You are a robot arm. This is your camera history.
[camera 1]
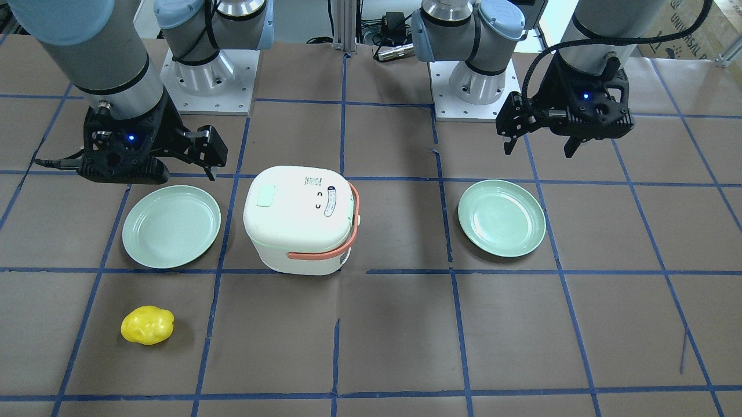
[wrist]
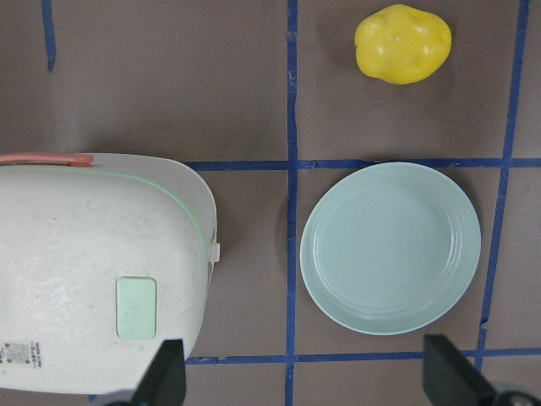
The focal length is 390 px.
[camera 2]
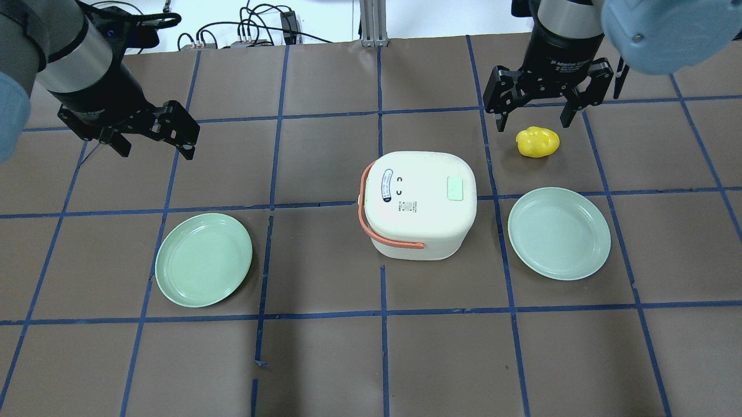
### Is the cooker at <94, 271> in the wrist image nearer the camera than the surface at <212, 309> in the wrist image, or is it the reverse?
The cooker at <94, 271> in the wrist image.

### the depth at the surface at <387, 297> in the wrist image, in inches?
18.0 in.

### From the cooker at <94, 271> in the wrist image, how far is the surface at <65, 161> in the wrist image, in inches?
3.4 in.

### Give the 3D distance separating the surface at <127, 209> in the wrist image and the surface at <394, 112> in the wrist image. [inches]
11.7 in.

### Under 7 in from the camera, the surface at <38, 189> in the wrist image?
No.

